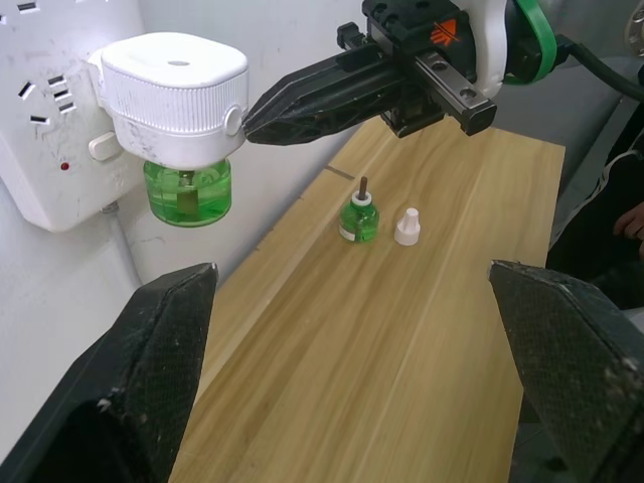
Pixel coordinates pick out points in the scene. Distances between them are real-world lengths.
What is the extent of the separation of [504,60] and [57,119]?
196 millimetres

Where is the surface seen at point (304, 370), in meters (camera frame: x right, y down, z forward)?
(-0.015, 0.117, 0.354)

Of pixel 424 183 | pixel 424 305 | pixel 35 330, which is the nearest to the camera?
pixel 35 330

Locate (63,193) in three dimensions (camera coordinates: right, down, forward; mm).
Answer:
(-121, -22, 186)

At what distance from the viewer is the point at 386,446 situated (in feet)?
1.017

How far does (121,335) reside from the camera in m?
0.067

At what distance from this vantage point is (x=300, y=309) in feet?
1.309

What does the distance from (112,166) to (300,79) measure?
10.9cm

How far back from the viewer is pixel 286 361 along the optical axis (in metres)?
0.359

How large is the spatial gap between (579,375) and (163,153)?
155 mm

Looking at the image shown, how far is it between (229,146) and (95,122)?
0.071m

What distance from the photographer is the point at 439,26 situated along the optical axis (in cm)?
16.4

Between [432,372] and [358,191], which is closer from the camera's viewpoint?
[432,372]

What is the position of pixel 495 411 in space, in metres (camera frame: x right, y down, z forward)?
(0.146, 0.143, 0.330)

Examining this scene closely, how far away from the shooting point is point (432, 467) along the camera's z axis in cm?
30.0

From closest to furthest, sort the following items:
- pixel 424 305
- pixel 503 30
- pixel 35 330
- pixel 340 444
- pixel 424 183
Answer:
pixel 503 30 < pixel 35 330 < pixel 340 444 < pixel 424 305 < pixel 424 183

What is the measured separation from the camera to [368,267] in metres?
0.437

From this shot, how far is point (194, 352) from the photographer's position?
0.082 meters

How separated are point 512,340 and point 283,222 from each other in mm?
410

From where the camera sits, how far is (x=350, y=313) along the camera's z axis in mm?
396

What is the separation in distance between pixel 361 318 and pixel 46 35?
319 mm

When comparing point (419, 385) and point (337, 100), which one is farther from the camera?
point (419, 385)

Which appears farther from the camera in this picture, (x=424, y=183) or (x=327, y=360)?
(x=424, y=183)
